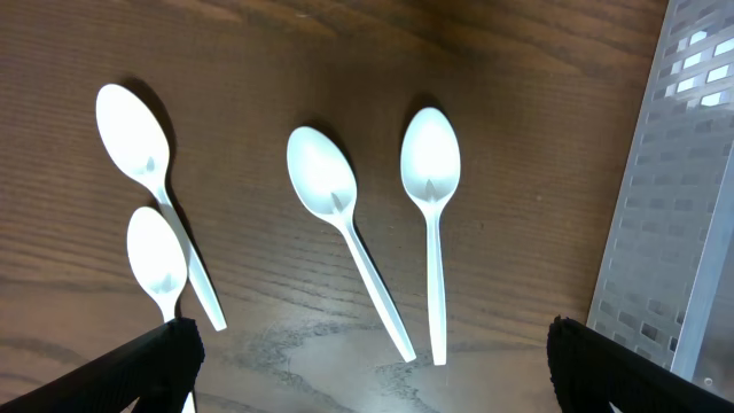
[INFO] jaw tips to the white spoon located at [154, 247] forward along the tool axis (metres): 0.129
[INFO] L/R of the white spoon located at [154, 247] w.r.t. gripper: left
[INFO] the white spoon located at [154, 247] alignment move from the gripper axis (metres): 0.137 left, 0.054 down
